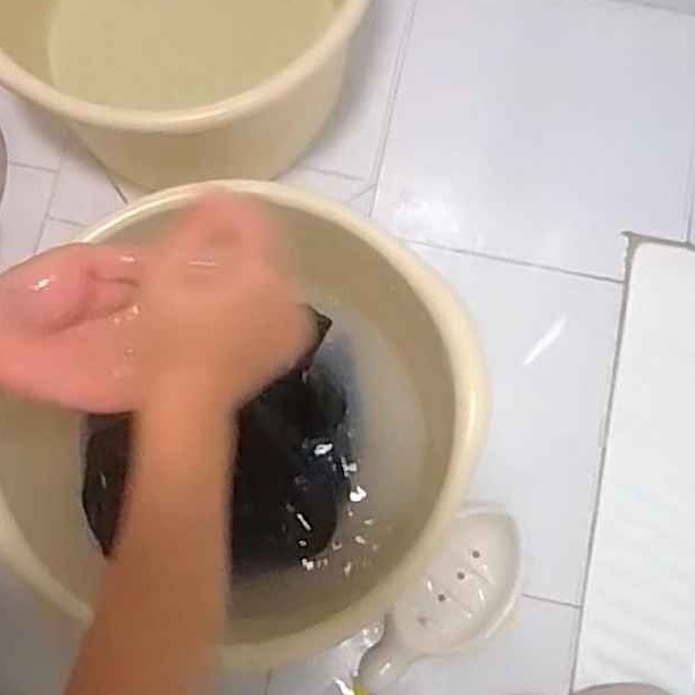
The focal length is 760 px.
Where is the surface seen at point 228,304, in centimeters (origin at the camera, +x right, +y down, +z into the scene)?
(-5.6, -1.8, 35.9)

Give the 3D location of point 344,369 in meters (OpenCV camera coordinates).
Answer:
(-0.003, 0.023, 0.663)

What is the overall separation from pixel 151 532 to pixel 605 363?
0.505 metres

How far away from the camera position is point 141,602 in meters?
0.320

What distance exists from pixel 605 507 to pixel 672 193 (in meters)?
0.308

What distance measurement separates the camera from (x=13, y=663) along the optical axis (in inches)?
24.94

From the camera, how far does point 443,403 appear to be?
58.2 centimetres

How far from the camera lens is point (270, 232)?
0.368 m

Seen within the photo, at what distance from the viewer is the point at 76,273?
0.383 m

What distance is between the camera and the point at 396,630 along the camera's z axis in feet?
1.982

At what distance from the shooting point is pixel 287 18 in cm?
75.1

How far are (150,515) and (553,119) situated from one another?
21.98 inches

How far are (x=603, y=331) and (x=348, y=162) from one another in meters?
0.295

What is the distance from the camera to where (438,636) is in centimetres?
59.1

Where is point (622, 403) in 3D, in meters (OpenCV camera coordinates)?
(0.252, 0.055, 0.688)

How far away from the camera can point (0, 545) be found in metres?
0.496

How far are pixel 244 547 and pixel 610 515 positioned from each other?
31.9 cm

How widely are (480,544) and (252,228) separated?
0.356m
